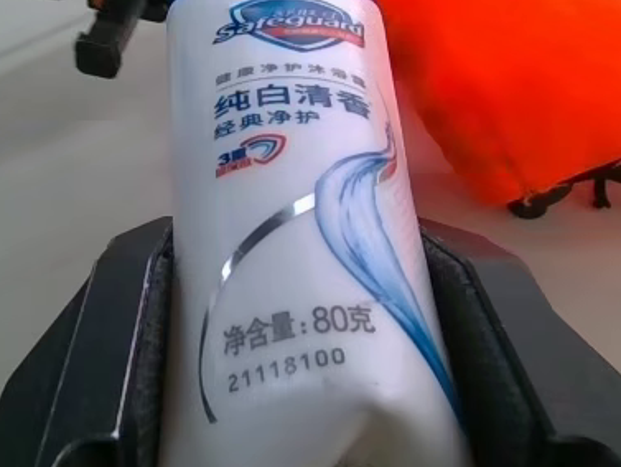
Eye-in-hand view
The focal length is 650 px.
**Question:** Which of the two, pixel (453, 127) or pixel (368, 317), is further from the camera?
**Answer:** Pixel (453, 127).

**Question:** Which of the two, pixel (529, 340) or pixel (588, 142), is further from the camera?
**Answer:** Pixel (588, 142).

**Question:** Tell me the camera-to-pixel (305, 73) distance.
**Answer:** 8.6 cm.

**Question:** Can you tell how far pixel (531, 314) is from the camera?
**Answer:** 6.9 cm.

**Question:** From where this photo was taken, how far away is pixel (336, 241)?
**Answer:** 6.9 cm.

